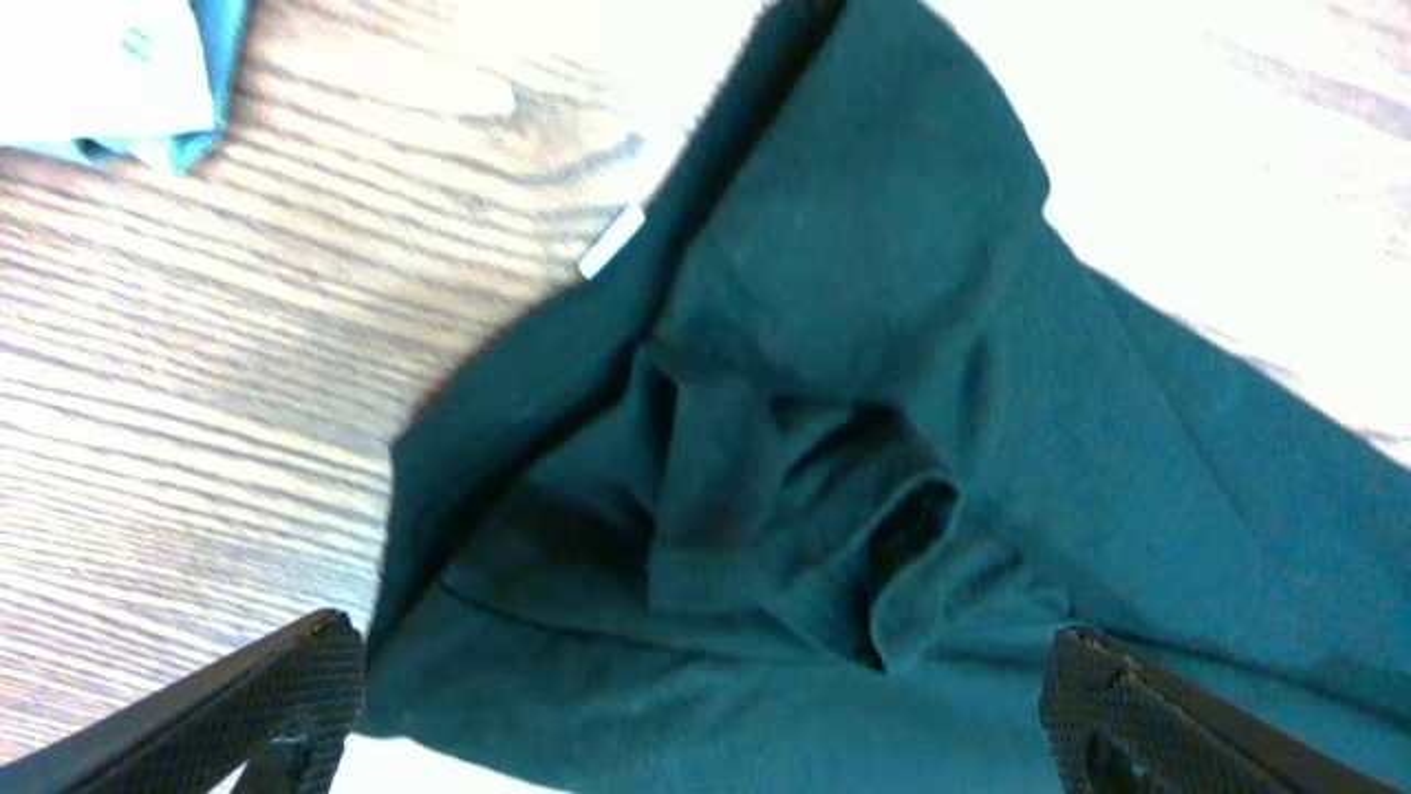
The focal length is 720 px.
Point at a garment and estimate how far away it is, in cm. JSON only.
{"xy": [845, 451], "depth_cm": 23.3}
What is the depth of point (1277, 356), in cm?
24.8
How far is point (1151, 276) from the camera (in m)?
0.239
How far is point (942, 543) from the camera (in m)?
0.230
